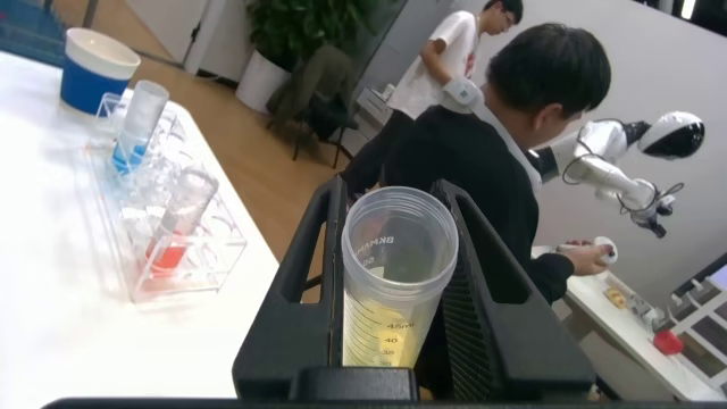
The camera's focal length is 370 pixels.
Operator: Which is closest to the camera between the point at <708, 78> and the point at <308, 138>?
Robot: The point at <708, 78>.
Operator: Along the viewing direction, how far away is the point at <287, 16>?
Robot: 261 cm.
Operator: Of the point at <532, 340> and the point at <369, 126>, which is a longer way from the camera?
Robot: The point at <369, 126>.
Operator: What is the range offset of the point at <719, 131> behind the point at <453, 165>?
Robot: 148 cm.
